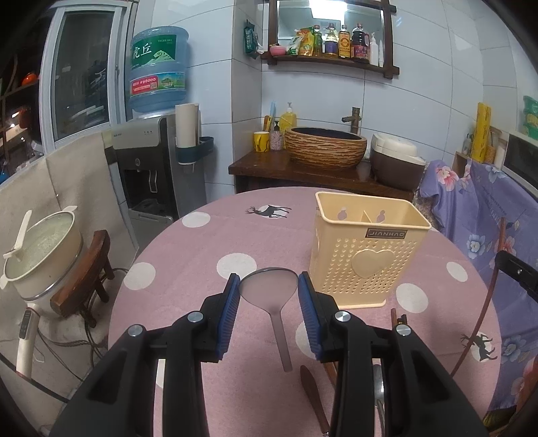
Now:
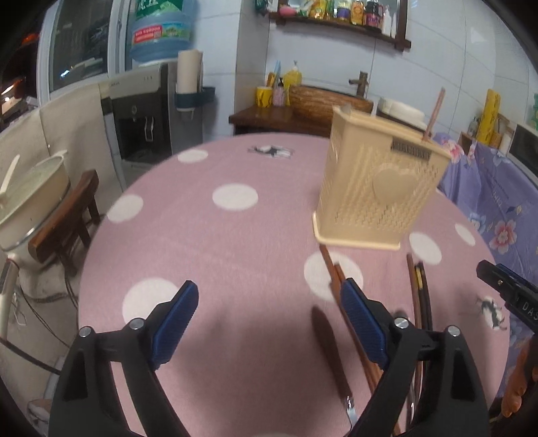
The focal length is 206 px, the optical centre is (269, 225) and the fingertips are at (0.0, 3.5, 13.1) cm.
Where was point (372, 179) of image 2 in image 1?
[350, 261]
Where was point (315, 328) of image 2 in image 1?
[302, 381]
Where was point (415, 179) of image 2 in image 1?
[392, 253]
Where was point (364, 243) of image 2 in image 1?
[350, 305]
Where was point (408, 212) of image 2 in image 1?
[390, 276]
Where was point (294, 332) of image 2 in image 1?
[285, 385]
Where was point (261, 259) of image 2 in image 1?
[260, 327]
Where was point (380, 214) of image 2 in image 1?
[361, 283]
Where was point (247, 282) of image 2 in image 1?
[249, 348]
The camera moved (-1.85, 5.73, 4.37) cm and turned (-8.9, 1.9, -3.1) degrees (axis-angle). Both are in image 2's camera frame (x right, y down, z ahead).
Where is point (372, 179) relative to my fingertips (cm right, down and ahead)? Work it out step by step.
Same point in image 1: (350, 261)
Lens distortion: too large to triangulate
Depth by eye ≈ 18.6 cm
Right of the camera ≈ 10.4 cm
Down from the camera ≈ -4.6 cm
Offset = (right, down, depth) − fingertips = (10.4, -4.6, 18.6) − (0.0, 3.5, 13.1) = (10.4, -8.1, 5.5) cm
If I closed now, would that point be between the fingertips? no
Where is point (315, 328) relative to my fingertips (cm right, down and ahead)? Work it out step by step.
Same point in image 1: (302, 381)
Lens distortion: too large to triangulate
Depth by eye ≈ 17.1 cm
Right of the camera ≈ 4.3 cm
Down from the camera ≈ 9.5 cm
Offset = (right, down, depth) − fingertips = (4.3, 9.5, 17.1) − (0.0, 3.5, 13.1) = (4.3, 6.0, 4.0) cm
If I closed now, would that point be between the fingertips? no
